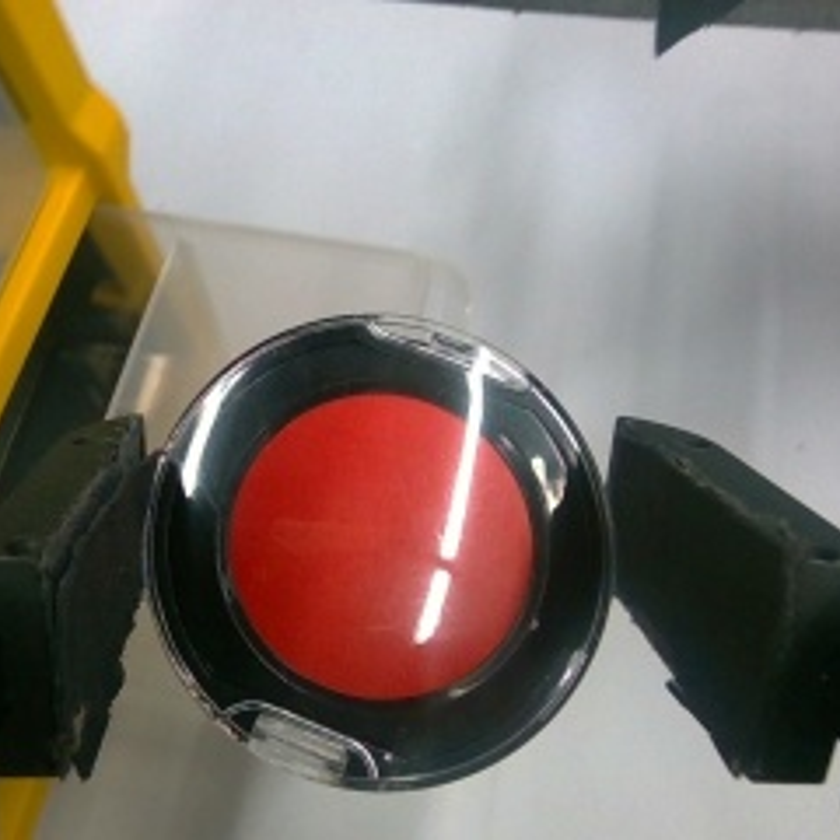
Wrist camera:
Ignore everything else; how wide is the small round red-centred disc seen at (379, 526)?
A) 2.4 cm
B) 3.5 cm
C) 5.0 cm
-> B
